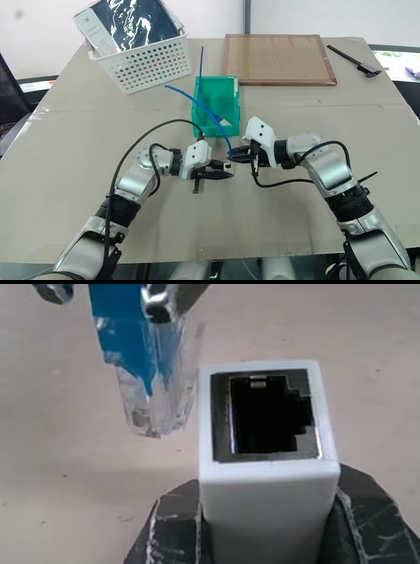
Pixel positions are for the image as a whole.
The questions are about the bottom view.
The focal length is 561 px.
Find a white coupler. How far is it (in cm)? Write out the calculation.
Location: (269, 459)
Edge pixels: (200, 481), (339, 472)
Apparent size = √((339 − 200)² + (481 − 472)²) = 139 px
True size ≈ 1.8 cm
Depth = focal length × true size ÷ apparent size = 561 × 1.8 ÷ 139 = 7.3 cm
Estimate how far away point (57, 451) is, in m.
0.11
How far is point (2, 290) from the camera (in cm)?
13.7
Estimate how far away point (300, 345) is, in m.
0.12
